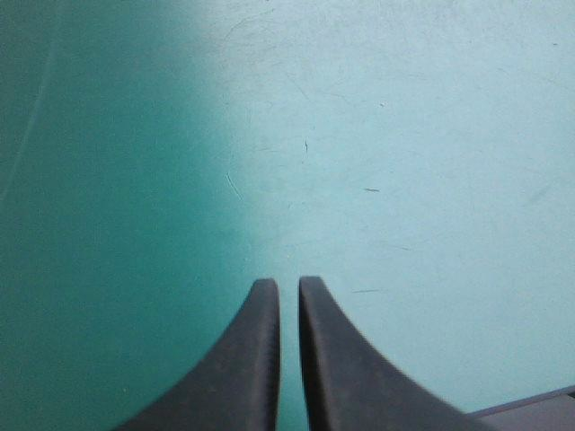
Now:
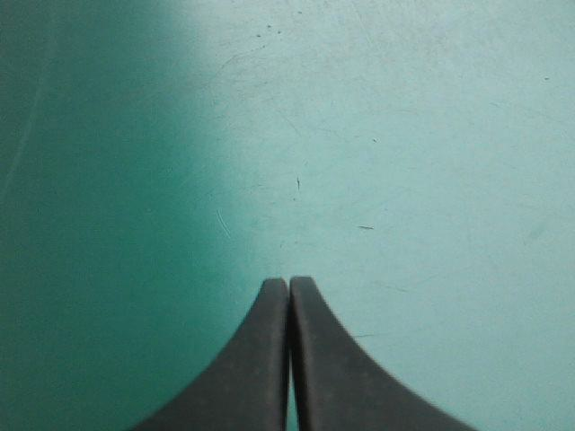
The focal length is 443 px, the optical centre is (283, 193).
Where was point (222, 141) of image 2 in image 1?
[231, 105]
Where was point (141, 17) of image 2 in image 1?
out of view
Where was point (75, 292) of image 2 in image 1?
[92, 248]
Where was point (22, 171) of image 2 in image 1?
[35, 132]
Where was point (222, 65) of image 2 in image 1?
[230, 28]
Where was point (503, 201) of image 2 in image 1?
[507, 165]
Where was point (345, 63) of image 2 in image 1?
[353, 27]
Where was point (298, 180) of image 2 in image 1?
[306, 144]
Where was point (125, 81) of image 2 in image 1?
[134, 44]
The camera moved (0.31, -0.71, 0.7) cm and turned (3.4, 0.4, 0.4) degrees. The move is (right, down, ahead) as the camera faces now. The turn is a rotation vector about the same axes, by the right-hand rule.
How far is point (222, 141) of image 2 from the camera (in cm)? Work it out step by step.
Same point in image 1: (231, 105)
Lens distortion: small
With the camera's turn undone = (231, 105) rotated by (-3.4, -0.4, -0.4) degrees = (228, 132)
Parallax in y = 132 - 141 = -9 px, too small to triangulate
Estimated depth ≈ 30.3 cm
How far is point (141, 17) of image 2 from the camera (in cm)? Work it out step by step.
Same point in image 1: out of view, so can't triangulate
Estimated depth ≈ 36.0 cm
